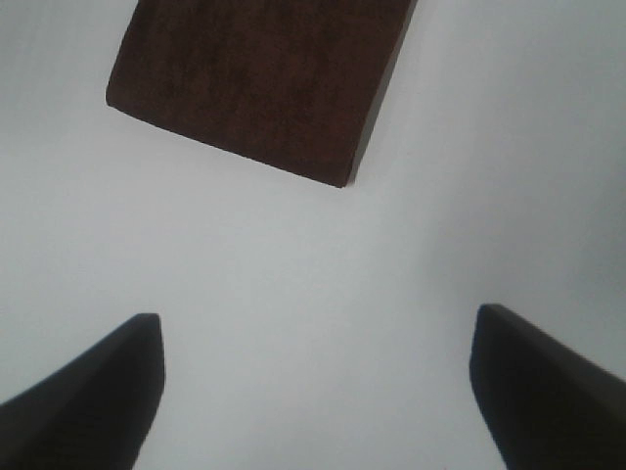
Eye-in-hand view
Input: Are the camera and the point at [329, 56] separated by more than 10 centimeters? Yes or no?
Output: Yes.
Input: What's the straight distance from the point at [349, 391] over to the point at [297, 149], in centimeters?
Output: About 14.0 centimeters.
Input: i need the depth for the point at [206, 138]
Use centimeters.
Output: About 30.2 centimeters.
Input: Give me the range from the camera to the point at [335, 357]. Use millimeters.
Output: About 279 millimeters.
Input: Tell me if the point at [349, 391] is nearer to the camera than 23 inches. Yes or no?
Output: Yes.
